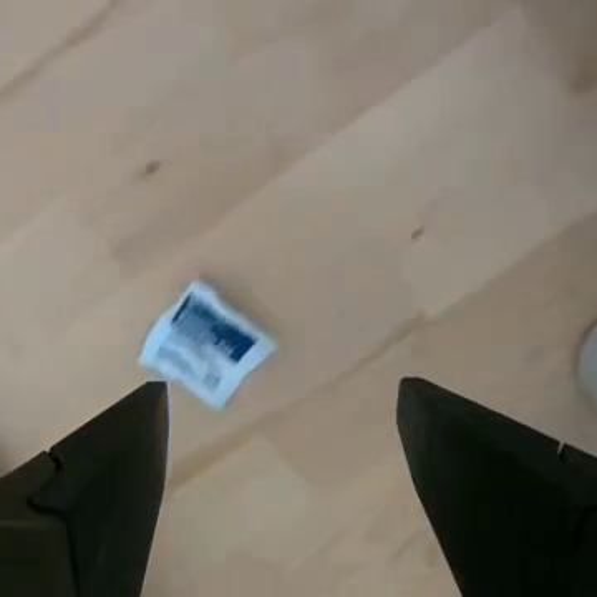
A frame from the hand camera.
Relative to the camera, the narrow white packet sits at a depth of 24.1 cm.
In reality, the narrow white packet is 4.7 cm wide.
